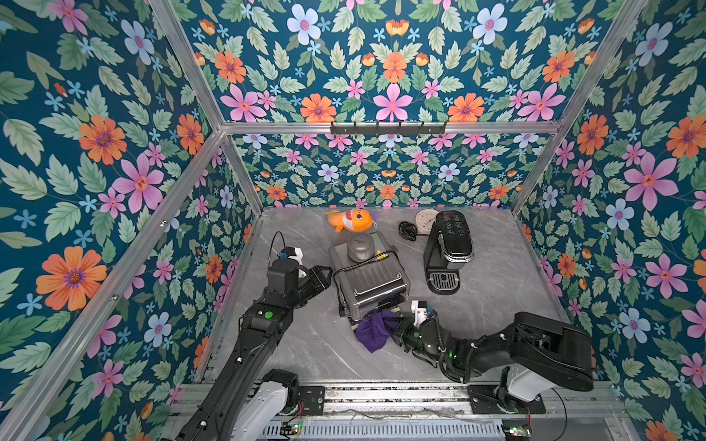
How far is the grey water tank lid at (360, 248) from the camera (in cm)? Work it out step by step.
Endpoints: (360, 232), (360, 263)
Physical span ~ 8.3 cm
Span in pixels = 263 - 232 = 31 px
Focal length ~ 270 px
Distance from the camera = focal length * physical span / span in pixels = 270 * 8.3 / 31 = 72.3 cm
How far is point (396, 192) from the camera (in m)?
1.201
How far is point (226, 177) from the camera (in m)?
1.028
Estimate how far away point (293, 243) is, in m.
1.113
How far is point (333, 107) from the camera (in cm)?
90.6
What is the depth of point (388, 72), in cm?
81.8
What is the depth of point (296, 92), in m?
0.867
